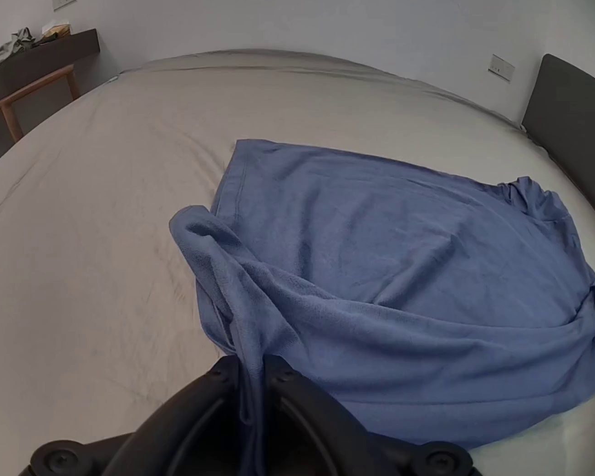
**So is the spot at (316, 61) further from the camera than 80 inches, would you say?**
no

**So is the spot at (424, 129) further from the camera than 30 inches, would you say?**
no

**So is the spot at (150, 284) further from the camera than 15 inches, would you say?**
no

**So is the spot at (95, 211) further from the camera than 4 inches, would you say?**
yes

